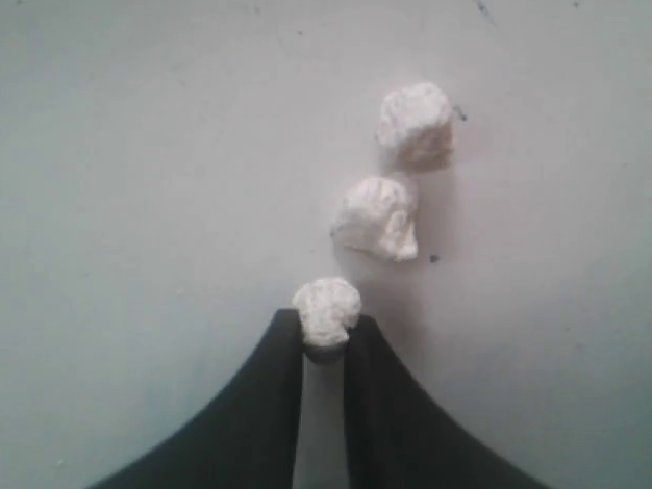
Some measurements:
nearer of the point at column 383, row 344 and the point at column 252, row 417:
the point at column 252, row 417
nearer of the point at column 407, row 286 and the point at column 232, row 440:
the point at column 232, row 440
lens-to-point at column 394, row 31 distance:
4.5 in
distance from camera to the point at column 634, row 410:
5.3 in
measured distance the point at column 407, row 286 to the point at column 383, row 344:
1.0 in
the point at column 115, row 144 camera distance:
4.7 in
